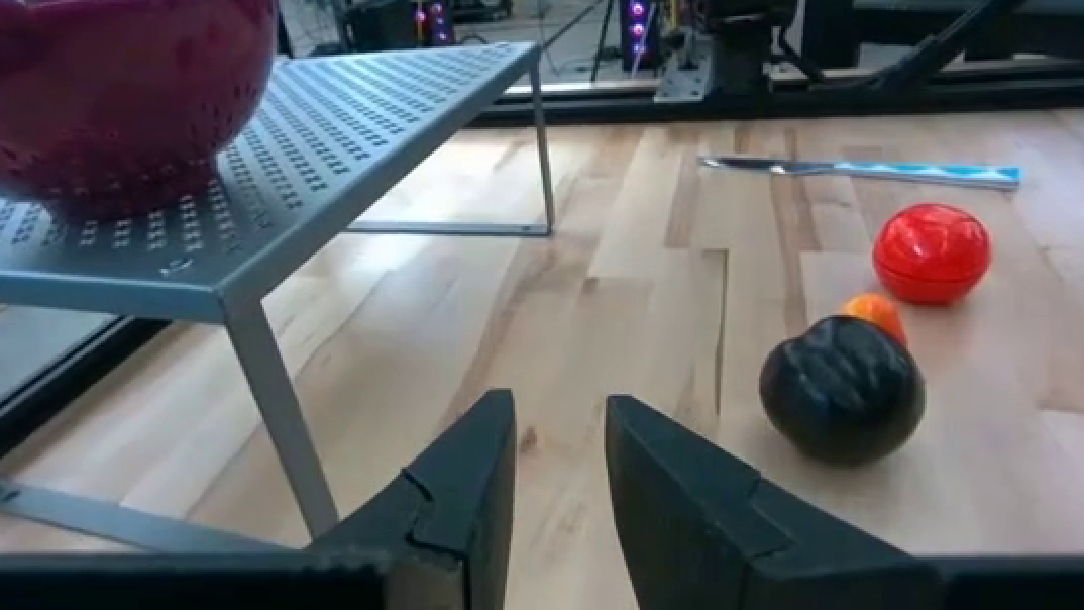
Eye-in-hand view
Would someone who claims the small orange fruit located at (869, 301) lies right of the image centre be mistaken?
No

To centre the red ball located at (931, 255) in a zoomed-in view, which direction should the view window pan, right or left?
Right

